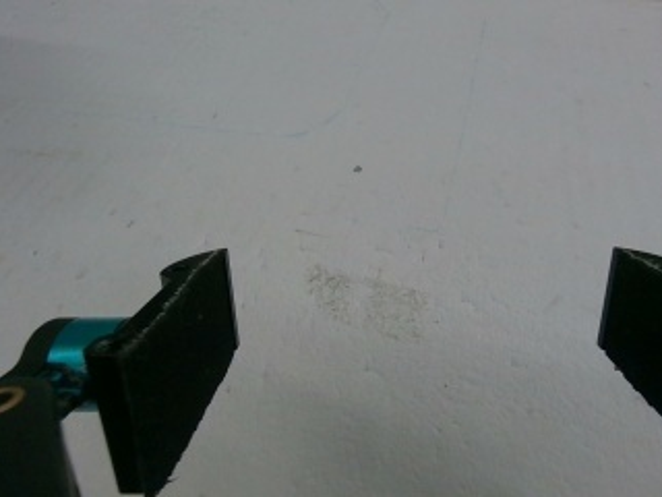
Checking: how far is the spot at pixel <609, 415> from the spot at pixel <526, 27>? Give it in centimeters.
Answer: Roughly 26.7 cm.
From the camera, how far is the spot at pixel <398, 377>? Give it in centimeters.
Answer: Roughly 16.0 cm from the viewpoint.
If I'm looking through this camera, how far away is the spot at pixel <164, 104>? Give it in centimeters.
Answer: Looks like 29.2 cm.
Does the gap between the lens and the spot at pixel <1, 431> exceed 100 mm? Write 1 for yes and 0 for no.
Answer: 0
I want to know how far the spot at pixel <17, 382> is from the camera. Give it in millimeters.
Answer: Looks like 65 mm.
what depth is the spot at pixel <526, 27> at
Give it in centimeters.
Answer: Looks like 30.2 cm.
